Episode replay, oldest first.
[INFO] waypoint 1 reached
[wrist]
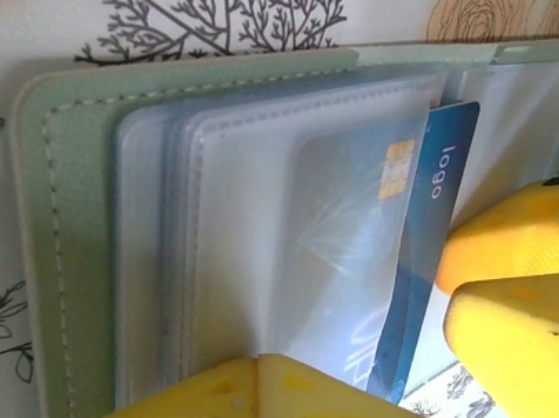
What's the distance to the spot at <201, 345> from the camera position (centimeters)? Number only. 8.3
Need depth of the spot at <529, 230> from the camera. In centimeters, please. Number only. 13.1
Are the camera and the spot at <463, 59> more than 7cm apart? Yes
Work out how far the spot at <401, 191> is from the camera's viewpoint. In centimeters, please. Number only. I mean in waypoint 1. 10.5
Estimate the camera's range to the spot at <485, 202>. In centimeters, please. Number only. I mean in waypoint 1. 14.4
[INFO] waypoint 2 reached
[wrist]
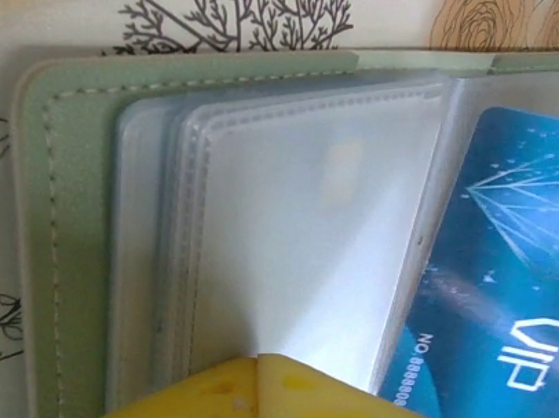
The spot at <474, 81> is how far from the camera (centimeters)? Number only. 11.3
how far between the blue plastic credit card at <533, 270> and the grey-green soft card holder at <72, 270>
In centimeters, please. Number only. 9.6
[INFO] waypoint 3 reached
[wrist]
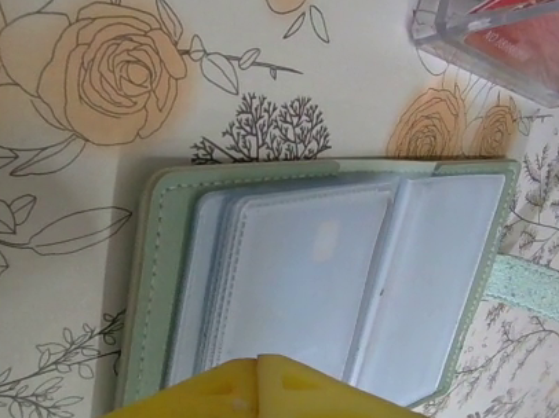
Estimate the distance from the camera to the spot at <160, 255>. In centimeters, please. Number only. 10.9
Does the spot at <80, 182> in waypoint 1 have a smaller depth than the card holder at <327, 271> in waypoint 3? Yes
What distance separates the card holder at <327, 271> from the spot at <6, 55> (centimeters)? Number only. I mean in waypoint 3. 9.2
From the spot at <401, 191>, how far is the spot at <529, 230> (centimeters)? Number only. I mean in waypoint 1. 4.5
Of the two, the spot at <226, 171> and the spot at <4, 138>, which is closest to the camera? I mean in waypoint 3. spot at <4, 138>
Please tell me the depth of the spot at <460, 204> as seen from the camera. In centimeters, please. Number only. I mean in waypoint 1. 13.4
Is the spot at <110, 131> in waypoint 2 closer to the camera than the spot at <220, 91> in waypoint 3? Yes
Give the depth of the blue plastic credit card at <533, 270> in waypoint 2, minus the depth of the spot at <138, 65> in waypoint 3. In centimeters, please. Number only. 2.2
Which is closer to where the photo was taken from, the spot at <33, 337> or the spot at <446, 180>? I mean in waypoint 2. spot at <33, 337>
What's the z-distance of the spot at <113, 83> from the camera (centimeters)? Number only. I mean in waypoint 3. 9.6
